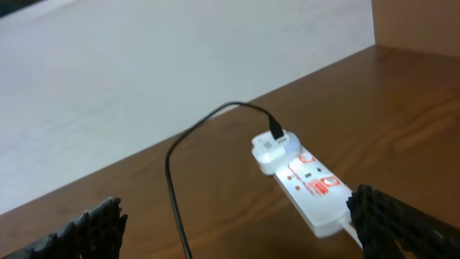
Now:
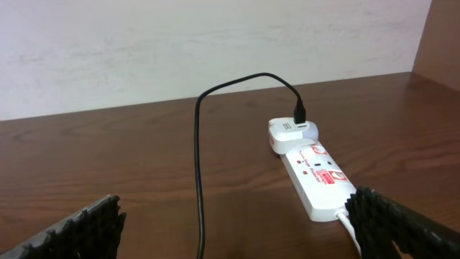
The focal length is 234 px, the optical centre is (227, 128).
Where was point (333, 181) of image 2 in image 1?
[326, 190]
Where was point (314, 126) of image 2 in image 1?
[294, 136]
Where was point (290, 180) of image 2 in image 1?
[286, 198]
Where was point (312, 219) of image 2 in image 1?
[317, 235]
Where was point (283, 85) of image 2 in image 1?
[259, 96]
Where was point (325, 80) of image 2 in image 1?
[298, 78]
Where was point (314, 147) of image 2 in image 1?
[301, 156]
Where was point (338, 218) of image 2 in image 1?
[342, 227]
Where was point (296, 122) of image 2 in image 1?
[275, 138]
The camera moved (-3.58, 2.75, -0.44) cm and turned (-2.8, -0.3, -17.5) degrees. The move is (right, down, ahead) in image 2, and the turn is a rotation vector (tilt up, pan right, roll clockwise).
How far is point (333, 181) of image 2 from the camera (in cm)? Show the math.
Same point in image 1: (326, 190)
Lens distortion: small
Corrected for the turn = (326, 190) rotated by (2.8, 0.3, 17.5) degrees = (305, 205)
Parallax in x = 305 − 333 = -28 px
Pixels from centre = 305 − 227 = 78 px
Depth = (focal length × move right − pixels from centre × move ahead) / parallax = (234 × (-3.58) − 78 × (-0.44)) / (-28) = (-837.72 − (-34.32)) / (-28) = -803.4 / (-28) = 28.7 cm
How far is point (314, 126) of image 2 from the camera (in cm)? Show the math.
Same point in image 1: (294, 136)
Lens distortion: small
Corrected for the turn = (294, 136) rotated by (2.8, 0.3, 17.5) degrees = (291, 145)
Parallax in x = 291 − 314 = -23 px
Pixels from centre = 291 − 227 = 64 px
Depth = (focal length × move right − pixels from centre × move ahead) / parallax = (234 × (-3.58) − 64 × (-0.44)) / (-23) = (-837.72 − (-28.16)) / (-23) = -809.56 / (-23) = 35.2 cm
